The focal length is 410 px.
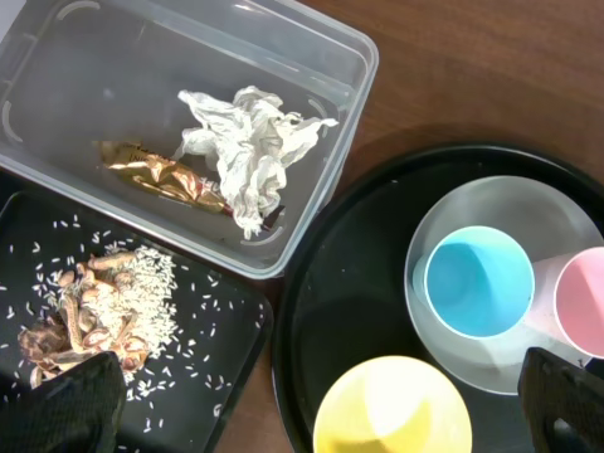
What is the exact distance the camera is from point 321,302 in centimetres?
36.1

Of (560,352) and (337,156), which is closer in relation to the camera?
(337,156)

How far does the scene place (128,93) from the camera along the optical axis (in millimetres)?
384

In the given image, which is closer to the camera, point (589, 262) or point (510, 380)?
point (589, 262)

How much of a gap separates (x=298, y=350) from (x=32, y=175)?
0.238m

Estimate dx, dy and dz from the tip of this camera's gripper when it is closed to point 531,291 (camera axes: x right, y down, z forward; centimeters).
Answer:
(15.2, 1.0, 17.4)

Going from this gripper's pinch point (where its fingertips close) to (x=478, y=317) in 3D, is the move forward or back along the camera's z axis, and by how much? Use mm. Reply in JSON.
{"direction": "forward", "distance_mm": 211}

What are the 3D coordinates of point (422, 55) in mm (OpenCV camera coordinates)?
(118, -167, 394)

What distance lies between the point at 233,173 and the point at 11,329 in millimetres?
235

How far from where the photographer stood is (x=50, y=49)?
0.391 m

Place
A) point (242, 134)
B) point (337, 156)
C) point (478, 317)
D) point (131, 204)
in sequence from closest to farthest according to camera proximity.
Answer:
1. point (337, 156)
2. point (478, 317)
3. point (242, 134)
4. point (131, 204)

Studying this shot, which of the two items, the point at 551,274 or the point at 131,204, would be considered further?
the point at 131,204

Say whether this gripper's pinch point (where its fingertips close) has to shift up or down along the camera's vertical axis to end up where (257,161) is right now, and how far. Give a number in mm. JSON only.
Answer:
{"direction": "up", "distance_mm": 86}

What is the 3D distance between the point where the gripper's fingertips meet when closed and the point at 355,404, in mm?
274

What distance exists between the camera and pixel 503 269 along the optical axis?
29.8 centimetres

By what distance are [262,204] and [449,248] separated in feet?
0.541

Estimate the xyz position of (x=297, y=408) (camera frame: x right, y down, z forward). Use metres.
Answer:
(-0.003, 0.154, 0.346)

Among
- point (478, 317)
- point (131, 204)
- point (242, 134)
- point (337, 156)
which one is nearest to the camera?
point (337, 156)

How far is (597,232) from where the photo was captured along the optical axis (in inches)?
13.84

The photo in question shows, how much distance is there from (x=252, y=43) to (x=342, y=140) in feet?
0.549

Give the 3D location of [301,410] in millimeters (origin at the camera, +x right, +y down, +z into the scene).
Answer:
(0, 157, 347)

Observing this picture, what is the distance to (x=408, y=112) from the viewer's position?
1.267ft

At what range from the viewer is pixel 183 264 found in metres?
0.365

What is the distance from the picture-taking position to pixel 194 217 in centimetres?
36.3

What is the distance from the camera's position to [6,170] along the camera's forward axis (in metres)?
0.367

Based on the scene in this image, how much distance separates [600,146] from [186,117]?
15.64 inches

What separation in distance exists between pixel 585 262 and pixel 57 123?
455 millimetres
